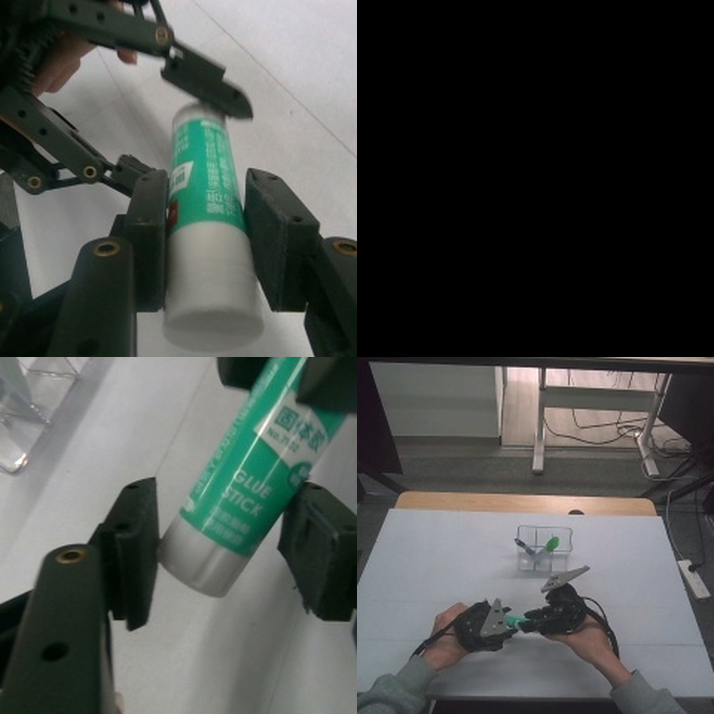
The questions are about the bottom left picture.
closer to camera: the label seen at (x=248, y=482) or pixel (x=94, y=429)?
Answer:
The label seen at (x=248, y=482).
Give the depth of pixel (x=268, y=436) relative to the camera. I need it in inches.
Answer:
Approx. 3.1 inches.
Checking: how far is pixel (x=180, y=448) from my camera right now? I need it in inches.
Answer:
Approx. 7.0 inches.
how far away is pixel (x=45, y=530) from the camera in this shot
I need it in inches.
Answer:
Approx. 7.5 inches.
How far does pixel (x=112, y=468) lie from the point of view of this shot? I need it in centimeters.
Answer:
Approx. 19.2 centimeters.
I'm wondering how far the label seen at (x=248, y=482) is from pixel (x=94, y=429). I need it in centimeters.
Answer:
Approx. 15.6 centimeters.
